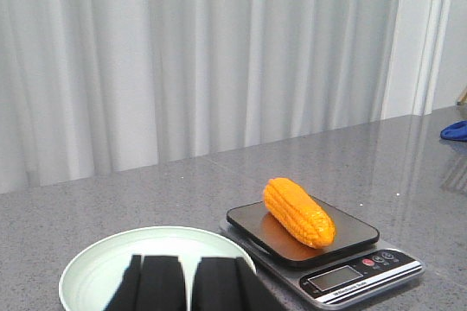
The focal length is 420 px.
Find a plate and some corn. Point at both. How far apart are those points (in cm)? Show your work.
Plate: at (91, 278), depth ≈ 45.8 cm
Corn: at (287, 200), depth ≈ 48.0 cm
Offset in the image plane ≈ 23.2 cm
Depth offset = 48.0 - 45.8 = 2.2 cm
Distance = √(offset in the image plane² + depth offset²) = √(23.2² + 2.2²) = 23.3 cm
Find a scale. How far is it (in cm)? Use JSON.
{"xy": [335, 276], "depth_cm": 42.8}
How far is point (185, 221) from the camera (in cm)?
60.2
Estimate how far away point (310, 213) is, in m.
0.445
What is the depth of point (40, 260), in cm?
51.6
